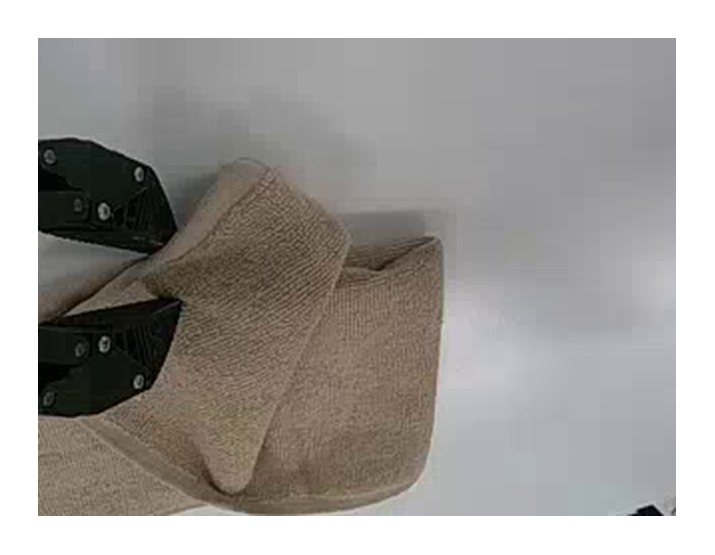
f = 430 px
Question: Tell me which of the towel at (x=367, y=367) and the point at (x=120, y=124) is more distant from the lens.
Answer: towel at (x=367, y=367)

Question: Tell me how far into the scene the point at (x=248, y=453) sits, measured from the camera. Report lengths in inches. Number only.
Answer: 9

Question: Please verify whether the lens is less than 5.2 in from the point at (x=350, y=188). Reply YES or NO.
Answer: NO

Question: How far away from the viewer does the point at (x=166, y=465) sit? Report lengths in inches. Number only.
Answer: 9

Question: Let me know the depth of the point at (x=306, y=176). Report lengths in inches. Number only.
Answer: 8

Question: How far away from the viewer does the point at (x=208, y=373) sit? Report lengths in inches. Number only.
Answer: 8

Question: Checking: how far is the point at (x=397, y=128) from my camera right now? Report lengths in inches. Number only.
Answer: 9

